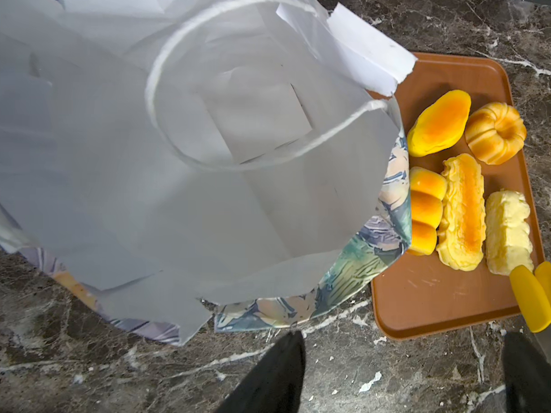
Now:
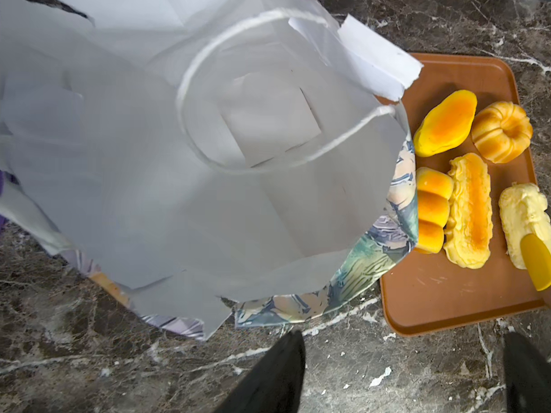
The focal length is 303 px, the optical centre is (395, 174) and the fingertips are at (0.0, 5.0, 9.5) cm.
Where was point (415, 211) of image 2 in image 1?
[408, 212]
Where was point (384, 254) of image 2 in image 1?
[376, 256]
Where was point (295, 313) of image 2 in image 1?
[280, 317]
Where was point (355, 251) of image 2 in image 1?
[345, 253]
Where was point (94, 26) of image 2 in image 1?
[64, 9]
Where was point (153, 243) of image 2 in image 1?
[126, 241]
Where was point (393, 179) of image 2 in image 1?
[385, 178]
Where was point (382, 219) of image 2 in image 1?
[374, 220]
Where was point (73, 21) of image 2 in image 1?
[42, 3]
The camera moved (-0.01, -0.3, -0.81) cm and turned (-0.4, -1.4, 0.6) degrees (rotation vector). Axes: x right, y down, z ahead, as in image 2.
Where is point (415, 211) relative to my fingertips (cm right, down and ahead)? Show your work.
Match in image 1: (408, 212)
Lens distortion: small
Without the rotation = (408, 212) rotated by (0.4, 1.4, -0.6) degrees = (416, 210)
Disparity in x = 416 - 415 = 1 px, too small to triangulate
Depth by eye ≈ 17.9 cm
Right of the camera = (x - centre x) * depth / focal length = (415 - 395) * 17.9 / 303 = 1.2 cm
Down from the camera = (y - centre y) * depth / focal length = (211 - 174) * 17.9 / 303 = 2.2 cm
Offset = (right, down, depth) - fingertips = (1.2, 2.2, 17.9) - (0.0, 5.0, 9.5) = (1.2, -2.8, 8.4) cm
Between the fingers? no
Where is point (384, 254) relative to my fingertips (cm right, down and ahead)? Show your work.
Match in image 1: (376, 256)
Lens distortion: small
Without the rotation = (376, 256) rotated by (0.4, 1.4, -0.6) degrees = (384, 254)
Disparity in x = 384 - 384 = 0 px, too small to triangulate
Depth by eye ≈ 17.8 cm
Right of the camera ≈ -0.6 cm
Down from the camera ≈ 4.4 cm
Offset = (right, down, depth) - fingertips = (-0.6, 4.4, 17.8) - (0.0, 5.0, 9.5) = (-0.6, -0.6, 8.3) cm
Between the fingers? no
